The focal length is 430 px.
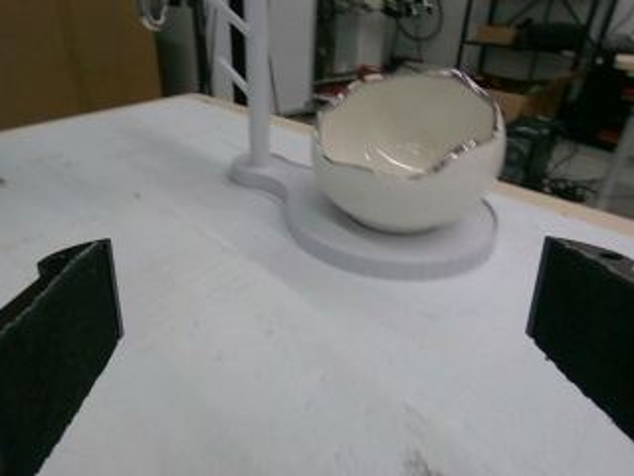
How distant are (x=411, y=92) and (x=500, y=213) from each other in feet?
0.451

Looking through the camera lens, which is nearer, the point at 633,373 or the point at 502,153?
the point at 633,373

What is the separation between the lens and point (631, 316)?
0.236 feet

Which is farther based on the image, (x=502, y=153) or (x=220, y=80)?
(x=220, y=80)

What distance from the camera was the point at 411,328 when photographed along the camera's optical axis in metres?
0.262

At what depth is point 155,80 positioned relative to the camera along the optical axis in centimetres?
177.2

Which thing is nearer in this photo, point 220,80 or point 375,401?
point 375,401

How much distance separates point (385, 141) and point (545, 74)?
9.053 feet

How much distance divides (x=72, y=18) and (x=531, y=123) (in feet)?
5.684

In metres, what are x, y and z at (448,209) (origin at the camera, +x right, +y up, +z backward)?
(0.086, 0.019, -0.294)

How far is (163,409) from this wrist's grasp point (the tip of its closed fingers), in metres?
0.139

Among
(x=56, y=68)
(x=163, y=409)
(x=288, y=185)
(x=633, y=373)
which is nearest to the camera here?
(x=633, y=373)

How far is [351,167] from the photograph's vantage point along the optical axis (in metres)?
0.284

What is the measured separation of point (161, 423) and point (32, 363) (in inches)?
6.31

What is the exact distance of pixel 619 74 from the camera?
2151mm

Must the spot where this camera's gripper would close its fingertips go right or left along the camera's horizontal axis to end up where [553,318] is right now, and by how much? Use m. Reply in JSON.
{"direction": "right", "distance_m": 0.048}

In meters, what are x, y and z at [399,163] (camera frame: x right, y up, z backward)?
(0.068, 0.062, -0.368)

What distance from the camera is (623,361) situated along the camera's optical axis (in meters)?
0.074

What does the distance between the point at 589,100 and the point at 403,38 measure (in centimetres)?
122.2

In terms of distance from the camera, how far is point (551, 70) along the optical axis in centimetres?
262.1

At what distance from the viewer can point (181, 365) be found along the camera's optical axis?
22.7cm

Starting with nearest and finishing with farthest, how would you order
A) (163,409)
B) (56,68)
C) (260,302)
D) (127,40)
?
1. (163,409)
2. (260,302)
3. (56,68)
4. (127,40)

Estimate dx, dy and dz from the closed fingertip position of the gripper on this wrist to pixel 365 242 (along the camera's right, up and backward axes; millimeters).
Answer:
(36, 5, -204)

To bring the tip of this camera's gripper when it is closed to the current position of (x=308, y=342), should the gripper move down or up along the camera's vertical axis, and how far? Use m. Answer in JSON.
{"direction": "down", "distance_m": 0.051}

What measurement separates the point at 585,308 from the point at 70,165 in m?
0.506

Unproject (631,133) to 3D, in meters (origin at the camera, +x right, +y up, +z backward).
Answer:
(1.016, 0.339, -1.495)

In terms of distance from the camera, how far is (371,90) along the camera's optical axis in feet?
1.154
